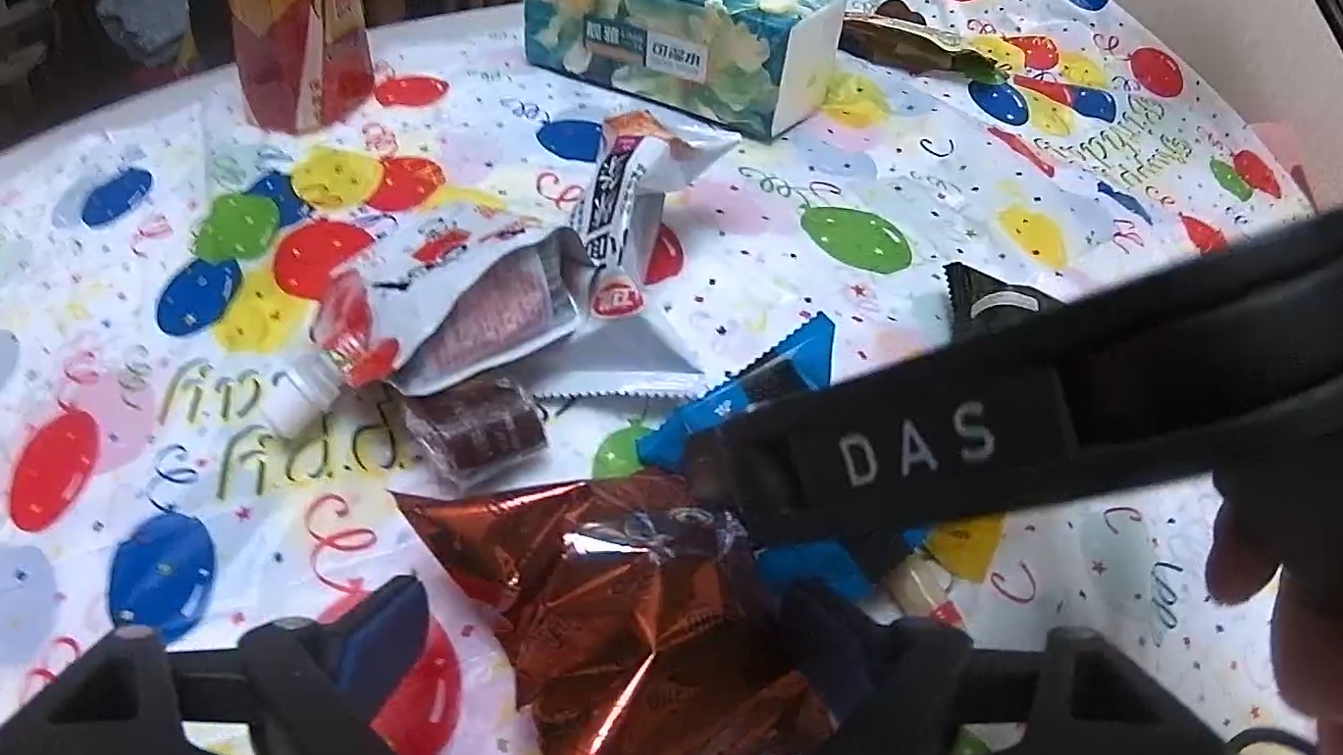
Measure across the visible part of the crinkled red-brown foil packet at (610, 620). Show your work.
True size: about 5.6 cm
Edge pixels: (513, 665), (752, 555)
Apparent size = sqrt((752 - 513)^2 + (665 - 555)^2) = 263 px
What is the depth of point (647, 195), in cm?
24.1
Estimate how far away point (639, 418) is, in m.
0.233
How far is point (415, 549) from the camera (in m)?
0.198
